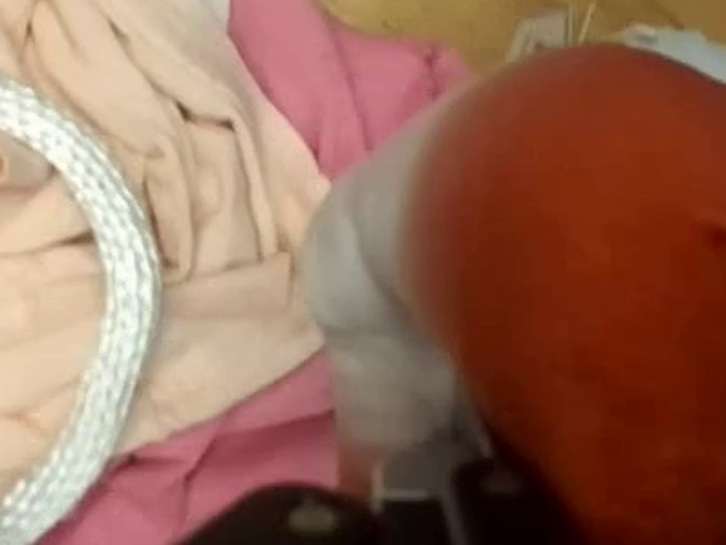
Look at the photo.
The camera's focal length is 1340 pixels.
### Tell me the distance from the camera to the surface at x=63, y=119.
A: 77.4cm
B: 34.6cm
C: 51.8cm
B: 34.6cm

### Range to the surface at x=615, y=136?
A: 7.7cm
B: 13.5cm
B: 13.5cm

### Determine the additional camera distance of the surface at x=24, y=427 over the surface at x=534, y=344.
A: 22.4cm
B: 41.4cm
A: 22.4cm

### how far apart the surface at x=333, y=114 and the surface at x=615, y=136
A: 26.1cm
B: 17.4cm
A: 26.1cm

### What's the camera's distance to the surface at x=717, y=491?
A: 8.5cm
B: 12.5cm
B: 12.5cm

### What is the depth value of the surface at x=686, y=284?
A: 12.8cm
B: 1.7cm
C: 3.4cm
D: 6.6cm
A: 12.8cm

